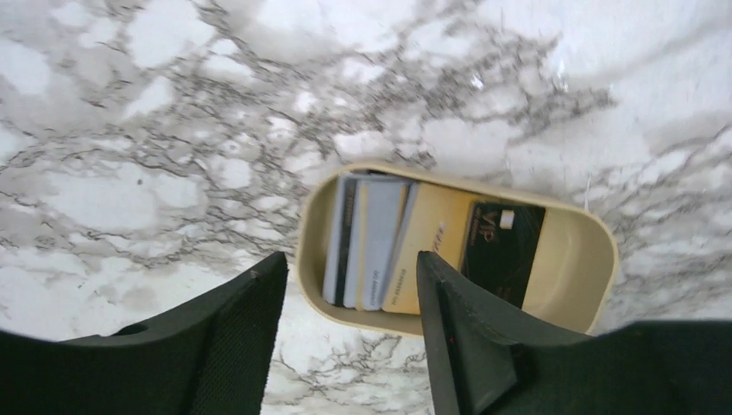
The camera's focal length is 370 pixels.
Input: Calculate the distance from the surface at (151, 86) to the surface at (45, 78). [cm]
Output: around 7.1 cm
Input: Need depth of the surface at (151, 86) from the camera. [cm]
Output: around 24.5 cm
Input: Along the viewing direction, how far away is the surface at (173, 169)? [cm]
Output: around 25.8 cm
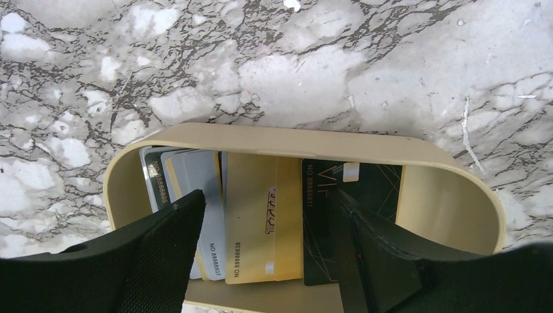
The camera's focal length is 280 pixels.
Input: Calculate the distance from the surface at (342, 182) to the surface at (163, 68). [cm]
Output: around 11.8 cm
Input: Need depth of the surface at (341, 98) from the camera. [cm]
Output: around 15.0 cm
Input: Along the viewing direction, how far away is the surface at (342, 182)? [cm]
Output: around 14.9 cm
